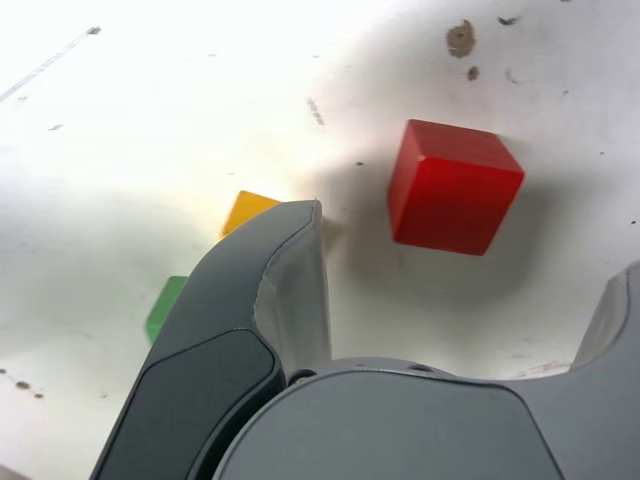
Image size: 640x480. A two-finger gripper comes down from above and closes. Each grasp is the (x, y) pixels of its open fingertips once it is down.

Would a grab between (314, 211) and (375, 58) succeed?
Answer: No

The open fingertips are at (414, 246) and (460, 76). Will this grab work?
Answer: Yes

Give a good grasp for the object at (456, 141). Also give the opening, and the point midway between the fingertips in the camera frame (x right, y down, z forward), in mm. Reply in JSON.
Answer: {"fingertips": [[370, 237], [443, 74]], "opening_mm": 82, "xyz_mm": [38, -33, 174]}

